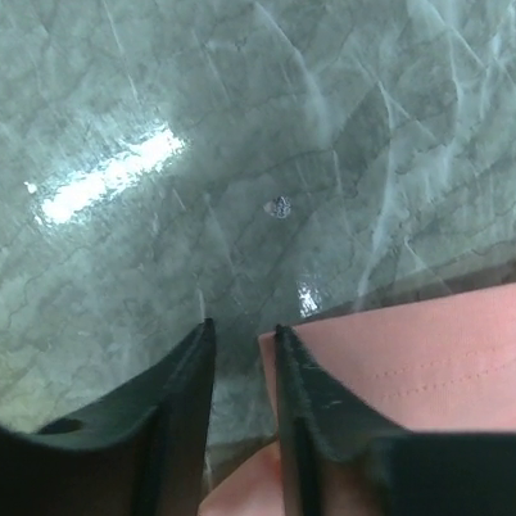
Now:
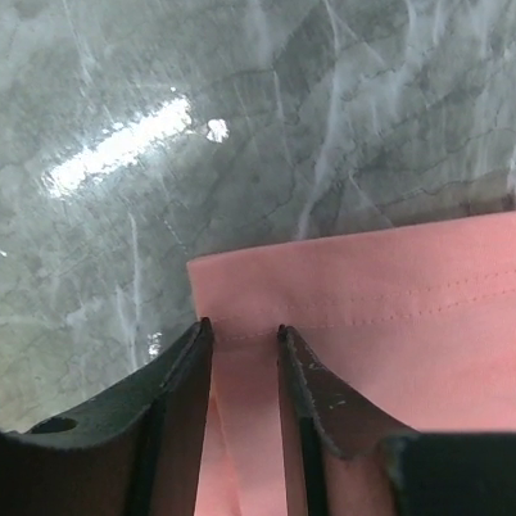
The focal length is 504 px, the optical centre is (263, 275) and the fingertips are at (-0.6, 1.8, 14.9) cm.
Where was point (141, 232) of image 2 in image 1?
[209, 305]
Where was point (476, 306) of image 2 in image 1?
out of view
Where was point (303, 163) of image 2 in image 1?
[361, 233]
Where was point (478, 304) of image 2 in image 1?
out of view
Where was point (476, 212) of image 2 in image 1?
out of view
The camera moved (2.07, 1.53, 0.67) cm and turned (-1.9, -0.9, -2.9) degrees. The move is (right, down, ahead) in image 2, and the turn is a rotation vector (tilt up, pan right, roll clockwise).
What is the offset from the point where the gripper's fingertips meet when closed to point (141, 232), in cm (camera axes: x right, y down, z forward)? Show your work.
In image 1: (209, 305)
Lens distortion: small
Without the rotation = (209, 305) rotated by (1.9, 0.9, 2.9) degrees = (216, 286)
Disparity in x = 216 - 141 = 75 px
Pixels from centre = 216 - 263 = -47 px
Depth = (focal length · move right - pixels from centre · move ahead) / disparity = (504 · 2.07 - (-47) · 0.67) / 75 = (1043.28 - (-31.49)) / 75 = 1074.77 / 75 = 14.3 cm
Right of the camera = (x - centre x) · depth / focal length = (141 - 263) · 14.3 / 504 = -3.5 cm
Down from the camera = (y - centre y) · depth / focal length = (232 - 275) · 14.3 / 504 = -1.2 cm
From the fingertips = (right, down, depth) - fingertips = (-3.5, -1.2, 14.3) - (-0.6, 1.8, 14.9) = (-2.9, -3.0, -0.6) cm
Between the fingers? no
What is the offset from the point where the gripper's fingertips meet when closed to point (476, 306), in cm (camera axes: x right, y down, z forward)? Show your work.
In image 1: out of view, so can't triangulate
Depth ≈ 14.7 cm
Right of the camera = (x - centre x) · depth / focal length = (476 - 263) · 14.7 / 504 = 6.2 cm
Down from the camera = (y - centre y) · depth / focal length = (306 - 275) · 14.7 / 504 = 0.9 cm
From the fingertips = (right, down, depth) - fingertips = (6.2, 0.9, 14.7) - (-0.6, 1.8, 14.9) = (6.8, -0.9, -0.2) cm
Between the fingers? no
